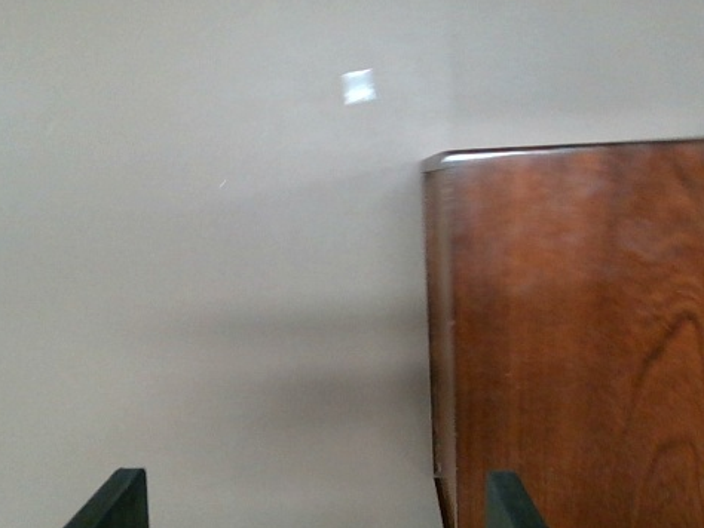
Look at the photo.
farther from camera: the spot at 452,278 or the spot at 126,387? the spot at 126,387
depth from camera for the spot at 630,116 about 563 mm
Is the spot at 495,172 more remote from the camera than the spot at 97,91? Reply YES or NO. NO
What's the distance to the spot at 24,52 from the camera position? about 575 mm
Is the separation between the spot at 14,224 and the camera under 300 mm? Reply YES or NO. NO
